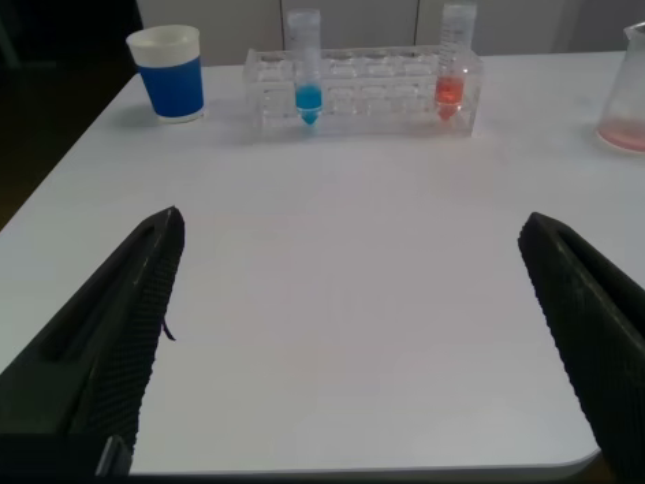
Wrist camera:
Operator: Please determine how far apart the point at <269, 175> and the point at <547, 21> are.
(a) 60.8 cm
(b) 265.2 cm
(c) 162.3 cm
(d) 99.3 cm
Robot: d
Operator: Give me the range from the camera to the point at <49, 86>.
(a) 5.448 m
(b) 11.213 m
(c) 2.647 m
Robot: c
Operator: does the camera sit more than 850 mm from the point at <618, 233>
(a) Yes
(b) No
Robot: b
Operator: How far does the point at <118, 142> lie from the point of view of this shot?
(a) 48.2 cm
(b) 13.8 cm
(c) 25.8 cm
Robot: a
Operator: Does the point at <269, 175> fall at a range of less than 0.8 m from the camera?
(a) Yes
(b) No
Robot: a
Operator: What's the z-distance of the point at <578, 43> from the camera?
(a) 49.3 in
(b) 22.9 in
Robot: a
